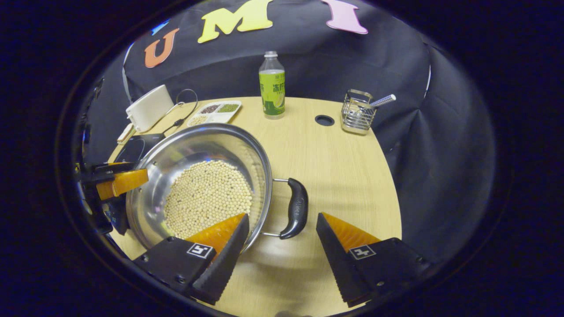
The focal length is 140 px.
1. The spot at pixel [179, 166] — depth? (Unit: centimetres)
24.3 centimetres
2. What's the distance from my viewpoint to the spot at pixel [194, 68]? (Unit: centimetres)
43.2 centimetres
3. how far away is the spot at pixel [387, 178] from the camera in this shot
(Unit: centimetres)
23.5 centimetres
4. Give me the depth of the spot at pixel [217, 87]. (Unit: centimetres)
53.4 centimetres
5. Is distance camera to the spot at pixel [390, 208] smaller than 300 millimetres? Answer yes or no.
yes
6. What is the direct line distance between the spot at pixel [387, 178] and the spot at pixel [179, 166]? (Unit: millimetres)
441 millimetres
